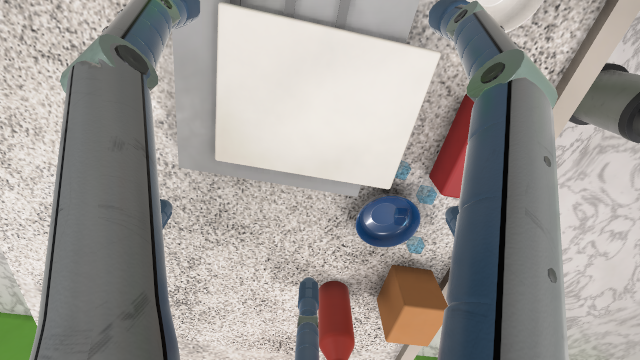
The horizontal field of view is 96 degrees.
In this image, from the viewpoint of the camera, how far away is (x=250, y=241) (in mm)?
499

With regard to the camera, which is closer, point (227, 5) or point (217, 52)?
point (227, 5)

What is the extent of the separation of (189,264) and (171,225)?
0.298 ft

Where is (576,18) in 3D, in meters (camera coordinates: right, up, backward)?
(0.300, 0.189, -0.336)

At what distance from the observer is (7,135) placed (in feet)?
1.30

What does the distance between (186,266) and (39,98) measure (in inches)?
12.90

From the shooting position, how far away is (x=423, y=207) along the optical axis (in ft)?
1.53

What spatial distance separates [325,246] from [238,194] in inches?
6.93

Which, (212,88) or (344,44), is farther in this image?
(212,88)

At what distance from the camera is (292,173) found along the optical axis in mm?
396

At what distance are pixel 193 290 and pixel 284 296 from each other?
17.6cm

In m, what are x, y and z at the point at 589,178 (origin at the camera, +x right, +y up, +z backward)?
(1.456, 0.008, -1.554)

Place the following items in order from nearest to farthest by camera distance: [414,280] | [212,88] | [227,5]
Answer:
[227,5] < [212,88] < [414,280]

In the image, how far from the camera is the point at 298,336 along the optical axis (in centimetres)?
17.2

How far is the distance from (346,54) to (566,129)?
161.9 centimetres

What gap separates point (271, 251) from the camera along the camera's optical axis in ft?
1.68

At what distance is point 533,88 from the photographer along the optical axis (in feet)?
0.20

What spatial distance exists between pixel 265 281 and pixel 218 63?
1.305ft

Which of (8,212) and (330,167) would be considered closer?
(330,167)

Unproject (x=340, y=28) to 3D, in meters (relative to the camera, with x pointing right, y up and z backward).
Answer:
(0.022, 0.161, -0.306)

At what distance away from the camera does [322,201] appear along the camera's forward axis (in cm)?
45.9

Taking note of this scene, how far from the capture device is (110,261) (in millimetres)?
40

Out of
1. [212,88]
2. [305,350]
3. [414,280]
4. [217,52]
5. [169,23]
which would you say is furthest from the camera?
[414,280]
